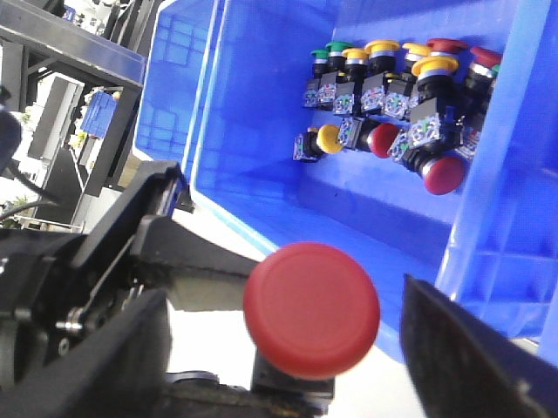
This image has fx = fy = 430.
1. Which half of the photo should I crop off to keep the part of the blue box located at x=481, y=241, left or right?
Left
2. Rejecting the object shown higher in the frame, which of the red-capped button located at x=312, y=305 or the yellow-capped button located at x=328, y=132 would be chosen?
The red-capped button
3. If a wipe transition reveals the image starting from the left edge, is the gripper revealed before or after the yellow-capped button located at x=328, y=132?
Before
